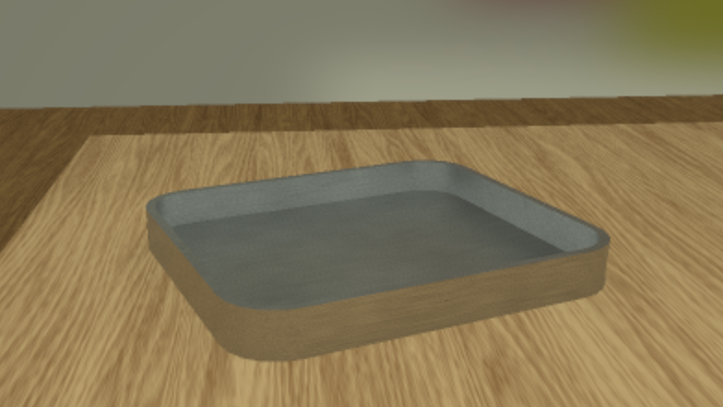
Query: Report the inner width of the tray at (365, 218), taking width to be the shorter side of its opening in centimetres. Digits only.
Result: 15.1
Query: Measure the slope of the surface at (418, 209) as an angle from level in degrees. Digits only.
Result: 0
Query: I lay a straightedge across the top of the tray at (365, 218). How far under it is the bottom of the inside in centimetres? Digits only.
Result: 1.7
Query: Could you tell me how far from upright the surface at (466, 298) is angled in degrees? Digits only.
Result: 0
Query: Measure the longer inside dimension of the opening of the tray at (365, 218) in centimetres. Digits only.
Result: 17.1
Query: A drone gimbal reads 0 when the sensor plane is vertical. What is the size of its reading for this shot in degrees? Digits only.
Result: 18
